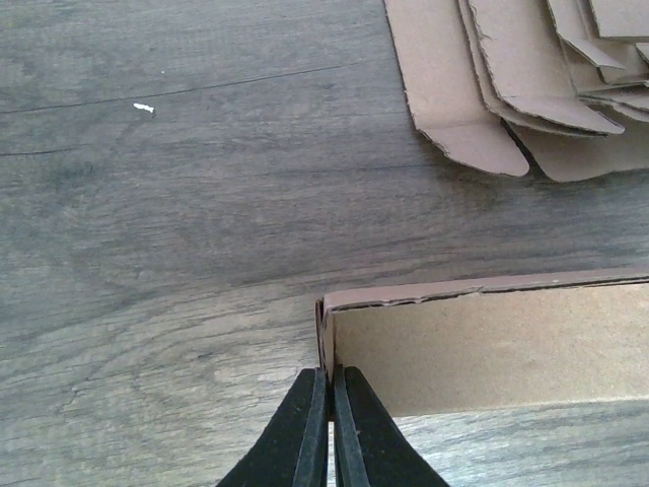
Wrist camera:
Measured from the fingertips in the gripper frame, the box at pixel x=546, y=339 lies 2 inches to the right, 0 inches up and 0 inches forward.
